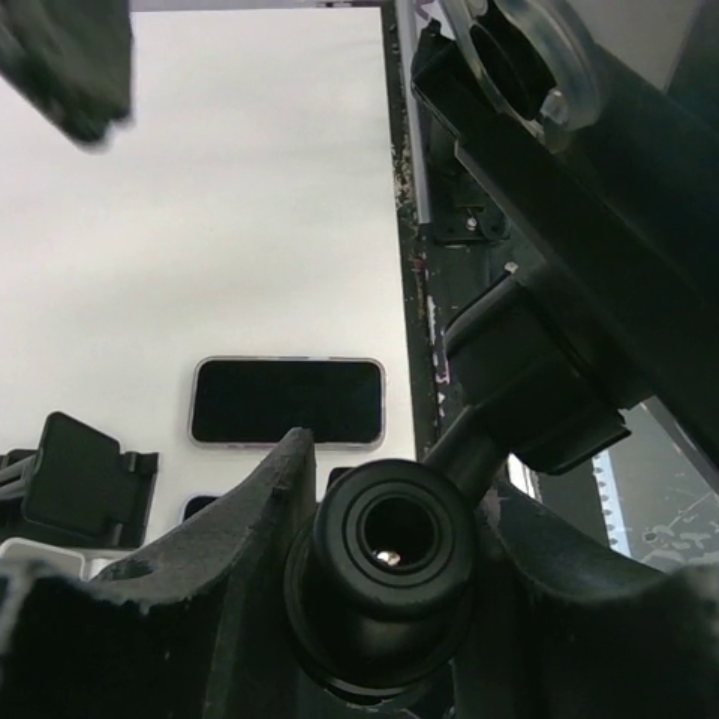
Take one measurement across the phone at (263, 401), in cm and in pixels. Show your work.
Physical size ≈ 14.7 cm
Opposite edges: (194, 401), (382, 403)
Size in pixels = √((382 − 194)² + (403 − 401)²) = 188 px
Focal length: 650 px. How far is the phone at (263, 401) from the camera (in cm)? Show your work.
Depth = focal length × physical size / size in pixels = 650 × 14.7 / 188 = 50.8 cm
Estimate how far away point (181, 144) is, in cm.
63.0
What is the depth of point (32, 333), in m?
0.536
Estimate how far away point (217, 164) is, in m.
0.621
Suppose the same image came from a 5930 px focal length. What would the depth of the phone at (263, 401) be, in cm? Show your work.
Depth = focal length × physical size / size in pixels = 5930 × 14.7 / 188 = 463.7 cm
